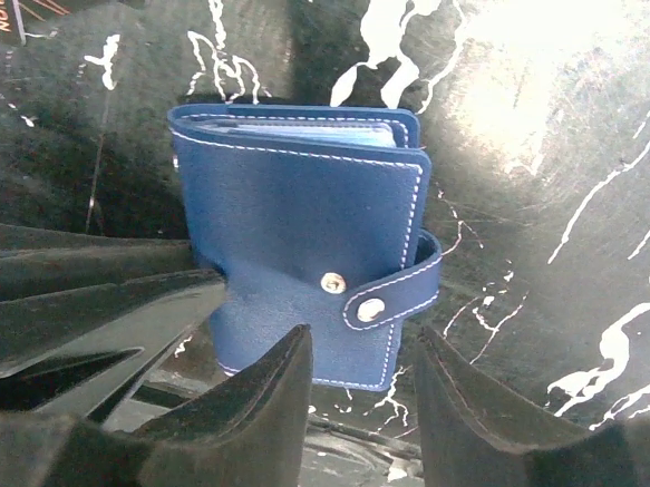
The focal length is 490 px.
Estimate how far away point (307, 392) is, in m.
0.133
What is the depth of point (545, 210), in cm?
16.8
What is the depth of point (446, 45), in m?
0.135
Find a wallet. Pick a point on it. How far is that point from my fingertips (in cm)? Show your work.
Where the fingertips would meet: at (361, 334), depth ≈ 14.9 cm
Wallet: at (306, 175), depth ≈ 14.1 cm
Ahead = object depth - fingertip depth = 14.1 - 14.9 = -0.8 cm
Right of the fingertips ≈ -1.6 cm
Down from the fingertips ≈ -4.7 cm
Distance = √(ahead² + right² + down²) = √((-0.8)² + (-1.6)² + (-4.7)²) = 5.0 cm
